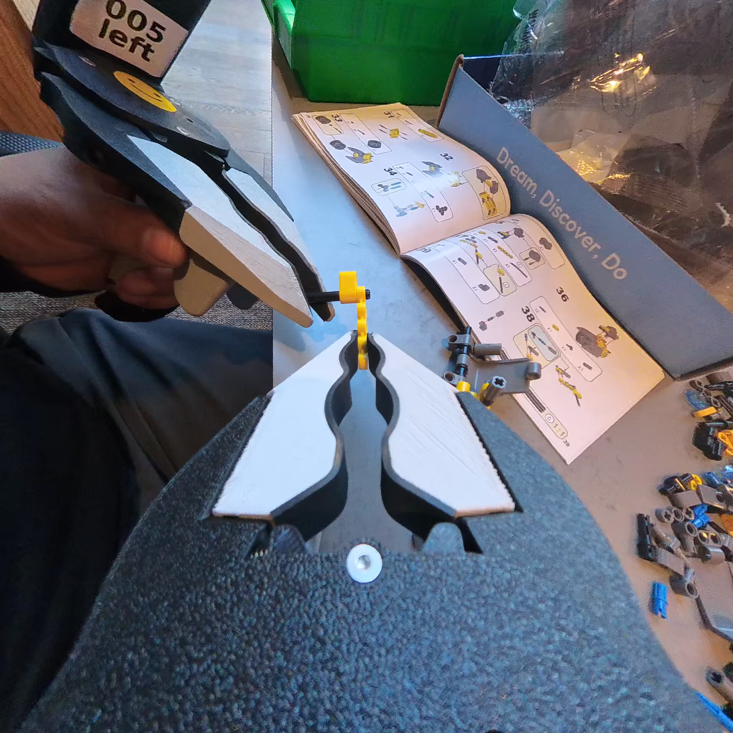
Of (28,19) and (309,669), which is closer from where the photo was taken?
(309,669)

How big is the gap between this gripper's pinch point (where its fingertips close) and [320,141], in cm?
22.4

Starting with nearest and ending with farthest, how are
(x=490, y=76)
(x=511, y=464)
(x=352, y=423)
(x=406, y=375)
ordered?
1. (x=511, y=464)
2. (x=406, y=375)
3. (x=352, y=423)
4. (x=490, y=76)

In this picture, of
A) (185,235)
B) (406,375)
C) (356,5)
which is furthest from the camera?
(356,5)

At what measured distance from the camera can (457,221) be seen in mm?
255

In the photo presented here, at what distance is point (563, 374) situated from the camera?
217 mm

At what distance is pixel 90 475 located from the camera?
20.6 centimetres

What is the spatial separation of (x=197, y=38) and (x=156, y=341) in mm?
2317

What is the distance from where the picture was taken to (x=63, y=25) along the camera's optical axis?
0.132 meters

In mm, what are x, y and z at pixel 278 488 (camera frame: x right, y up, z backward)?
(-19, -27, -68)

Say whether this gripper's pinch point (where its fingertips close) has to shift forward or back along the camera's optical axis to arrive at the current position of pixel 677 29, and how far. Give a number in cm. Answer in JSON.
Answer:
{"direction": "forward", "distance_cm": 6.1}

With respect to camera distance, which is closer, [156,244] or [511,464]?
[511,464]

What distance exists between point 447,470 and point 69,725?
0.222ft

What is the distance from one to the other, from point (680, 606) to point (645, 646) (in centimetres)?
19.3

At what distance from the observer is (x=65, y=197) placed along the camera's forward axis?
144 mm

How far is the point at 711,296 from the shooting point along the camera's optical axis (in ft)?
0.643

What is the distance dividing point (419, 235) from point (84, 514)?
29.6cm

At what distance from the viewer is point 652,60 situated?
225 mm

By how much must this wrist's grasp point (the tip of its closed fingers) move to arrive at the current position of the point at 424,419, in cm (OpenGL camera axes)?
(1.7, -2.9, 6.6)

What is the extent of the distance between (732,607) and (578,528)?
0.208 metres

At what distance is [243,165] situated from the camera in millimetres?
183

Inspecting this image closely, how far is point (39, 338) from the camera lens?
0.262 meters

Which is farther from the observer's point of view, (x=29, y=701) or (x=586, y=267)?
(x=586, y=267)

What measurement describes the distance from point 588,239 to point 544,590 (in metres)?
0.278

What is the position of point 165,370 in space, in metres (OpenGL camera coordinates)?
(-0.178, -0.004, -0.272)

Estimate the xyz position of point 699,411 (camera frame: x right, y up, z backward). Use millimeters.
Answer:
(236, -32, -218)

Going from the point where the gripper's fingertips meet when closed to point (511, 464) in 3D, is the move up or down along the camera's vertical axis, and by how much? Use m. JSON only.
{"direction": "down", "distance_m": 0.038}
